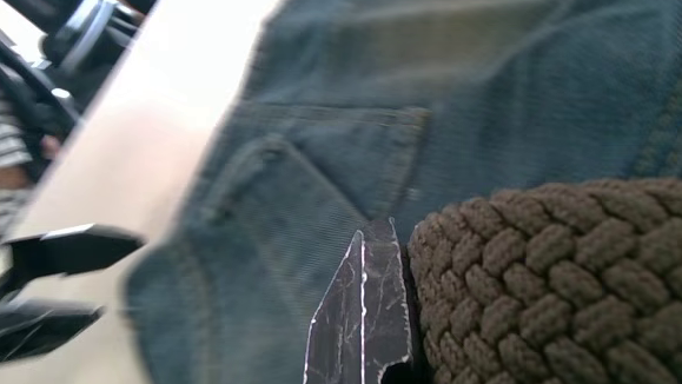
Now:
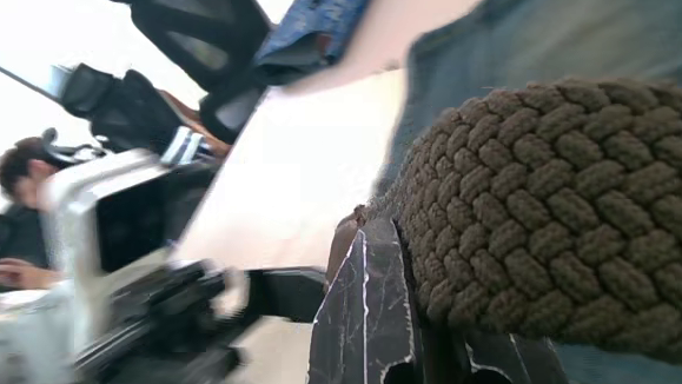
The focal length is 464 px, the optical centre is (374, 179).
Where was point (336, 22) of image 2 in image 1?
out of view
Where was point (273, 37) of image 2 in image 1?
out of view
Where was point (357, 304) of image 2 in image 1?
on the gripper
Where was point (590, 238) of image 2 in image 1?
on the gripper
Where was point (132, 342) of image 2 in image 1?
out of view
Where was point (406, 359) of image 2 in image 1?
on the gripper
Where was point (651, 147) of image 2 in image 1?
on the gripper
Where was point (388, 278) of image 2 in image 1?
on the gripper
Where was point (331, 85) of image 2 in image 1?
out of view
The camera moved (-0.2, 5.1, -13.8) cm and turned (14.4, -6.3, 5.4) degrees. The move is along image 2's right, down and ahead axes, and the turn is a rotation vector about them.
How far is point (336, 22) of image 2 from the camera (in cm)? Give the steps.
Match in image 1: out of view, so can't triangulate
Depth by eye ≈ 60.2 cm
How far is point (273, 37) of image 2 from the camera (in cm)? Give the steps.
Match in image 1: out of view, so can't triangulate
Depth by eye ≈ 69.6 cm
